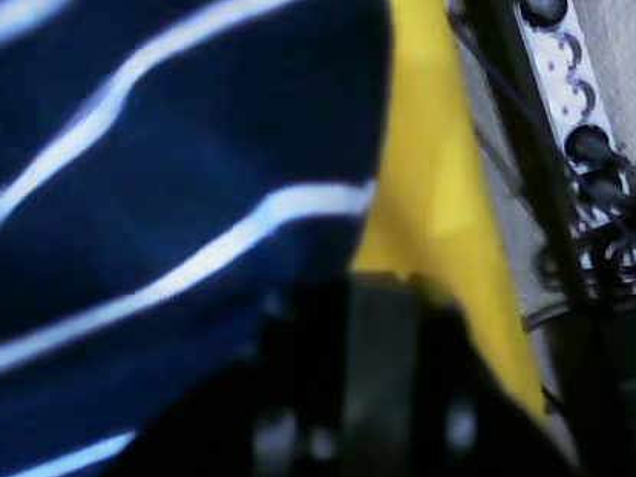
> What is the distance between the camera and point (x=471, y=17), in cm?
82.6cm
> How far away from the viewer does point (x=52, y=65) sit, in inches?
5.7in
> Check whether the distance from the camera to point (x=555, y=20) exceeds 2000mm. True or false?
False
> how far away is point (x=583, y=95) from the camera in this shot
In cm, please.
77.6cm
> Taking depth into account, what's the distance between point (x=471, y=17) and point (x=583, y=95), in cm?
13.3cm
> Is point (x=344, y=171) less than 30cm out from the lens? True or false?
True
